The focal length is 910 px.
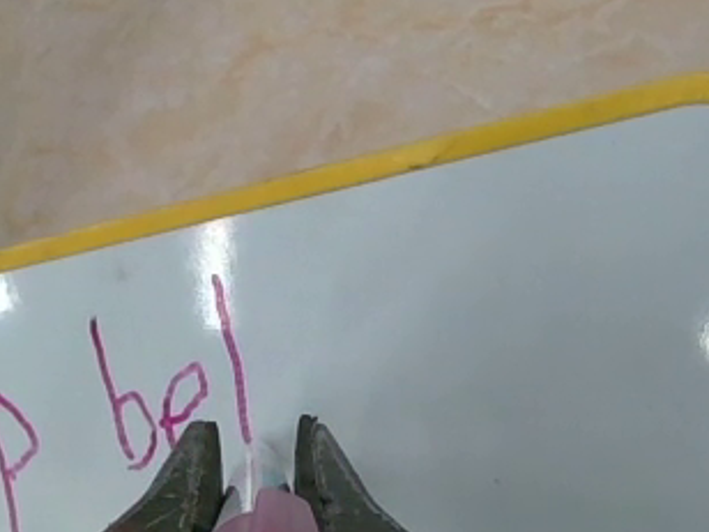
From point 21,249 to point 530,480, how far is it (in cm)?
13.2

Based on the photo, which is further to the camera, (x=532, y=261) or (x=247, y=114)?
(x=247, y=114)

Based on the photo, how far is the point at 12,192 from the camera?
57.8 cm

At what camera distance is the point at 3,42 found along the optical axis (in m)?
0.677

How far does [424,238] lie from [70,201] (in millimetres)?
410

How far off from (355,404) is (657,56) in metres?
0.313

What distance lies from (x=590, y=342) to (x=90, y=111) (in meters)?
0.477

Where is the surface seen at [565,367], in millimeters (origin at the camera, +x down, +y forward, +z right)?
(21, 185, 42)

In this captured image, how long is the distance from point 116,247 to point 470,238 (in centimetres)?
8.4

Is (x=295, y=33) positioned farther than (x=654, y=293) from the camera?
Yes

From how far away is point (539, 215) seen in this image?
0.598ft

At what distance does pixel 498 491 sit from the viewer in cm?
19.3

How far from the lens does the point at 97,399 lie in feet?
0.731

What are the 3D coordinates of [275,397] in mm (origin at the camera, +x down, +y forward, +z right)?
(31, 209, -19)

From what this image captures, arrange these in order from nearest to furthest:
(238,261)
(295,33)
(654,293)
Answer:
(654,293) → (238,261) → (295,33)

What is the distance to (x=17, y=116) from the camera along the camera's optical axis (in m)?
0.620

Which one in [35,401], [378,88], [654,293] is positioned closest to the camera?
[654,293]

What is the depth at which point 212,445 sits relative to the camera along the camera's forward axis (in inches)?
5.11

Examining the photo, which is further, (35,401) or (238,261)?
(35,401)

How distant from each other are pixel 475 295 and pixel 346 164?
0.039m

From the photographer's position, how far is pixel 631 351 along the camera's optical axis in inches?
7.10

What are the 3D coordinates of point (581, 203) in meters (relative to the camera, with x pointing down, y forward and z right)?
(-0.012, 0.180, 0.044)

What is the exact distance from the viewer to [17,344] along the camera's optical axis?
22.5 cm
